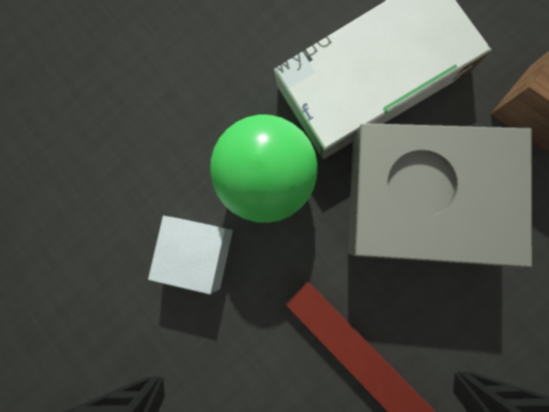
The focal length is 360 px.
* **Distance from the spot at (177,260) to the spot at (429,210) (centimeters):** 10
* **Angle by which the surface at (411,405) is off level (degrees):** 0
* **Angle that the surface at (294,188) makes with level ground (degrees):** 50
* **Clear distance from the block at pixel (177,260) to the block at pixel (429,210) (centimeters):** 5
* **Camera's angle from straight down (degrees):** 8
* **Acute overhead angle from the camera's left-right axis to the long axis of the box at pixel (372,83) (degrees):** 30
